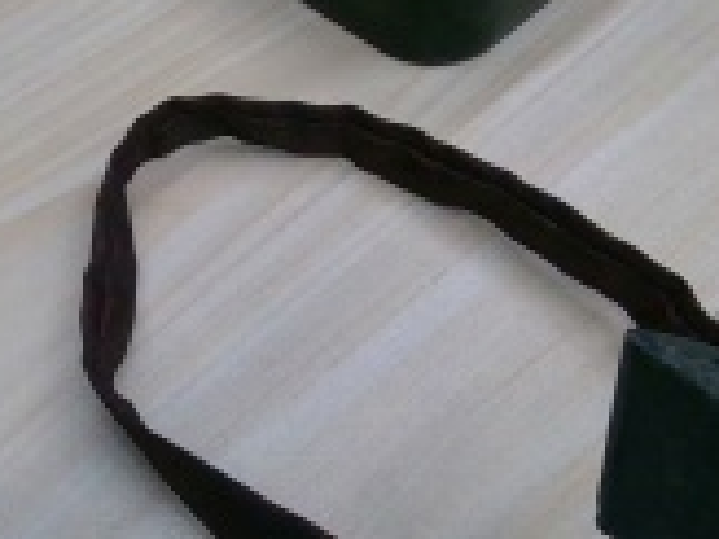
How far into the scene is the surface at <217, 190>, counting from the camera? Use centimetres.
20.7 cm
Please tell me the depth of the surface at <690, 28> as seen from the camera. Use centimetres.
24.3 cm
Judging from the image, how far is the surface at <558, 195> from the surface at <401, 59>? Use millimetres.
51 mm
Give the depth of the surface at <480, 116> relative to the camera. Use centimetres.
22.3 cm
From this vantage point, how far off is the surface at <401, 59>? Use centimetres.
23.2 cm
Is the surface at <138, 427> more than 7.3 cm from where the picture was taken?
yes
